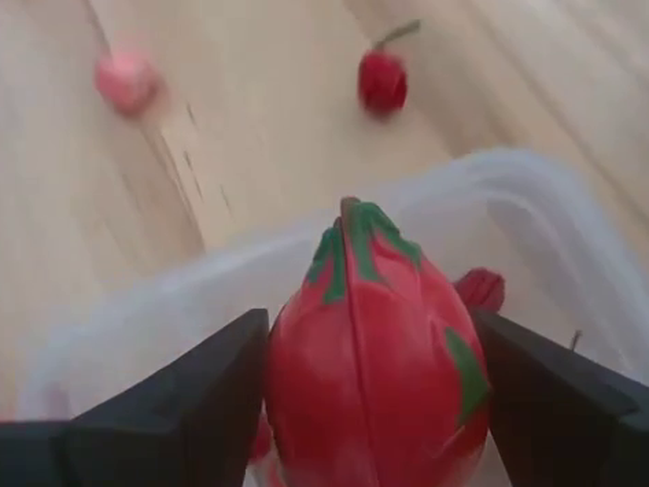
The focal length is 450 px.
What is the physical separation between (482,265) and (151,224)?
140mm

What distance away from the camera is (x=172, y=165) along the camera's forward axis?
0.20 m

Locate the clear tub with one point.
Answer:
(539,203)

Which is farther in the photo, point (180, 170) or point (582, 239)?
point (180, 170)

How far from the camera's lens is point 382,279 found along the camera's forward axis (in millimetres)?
80

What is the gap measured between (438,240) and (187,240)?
10.5 cm

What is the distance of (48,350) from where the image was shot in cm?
18.1

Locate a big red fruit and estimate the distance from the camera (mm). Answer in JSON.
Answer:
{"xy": [372, 346], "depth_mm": 75}

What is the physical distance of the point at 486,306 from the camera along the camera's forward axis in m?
0.16

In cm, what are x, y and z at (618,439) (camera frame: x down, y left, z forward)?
(2.6, -3.9, 5.7)

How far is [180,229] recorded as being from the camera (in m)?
0.19

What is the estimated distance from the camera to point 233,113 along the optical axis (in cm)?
20.7

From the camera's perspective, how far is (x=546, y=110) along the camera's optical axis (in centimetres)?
19.2

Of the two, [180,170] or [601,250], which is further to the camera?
[180,170]

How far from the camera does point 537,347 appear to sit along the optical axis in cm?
8.1

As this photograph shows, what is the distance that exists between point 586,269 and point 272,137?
0.14 meters

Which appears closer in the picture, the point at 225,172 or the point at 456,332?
the point at 456,332

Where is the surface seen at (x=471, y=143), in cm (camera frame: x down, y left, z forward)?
(-4.3, -6.3, 19.1)
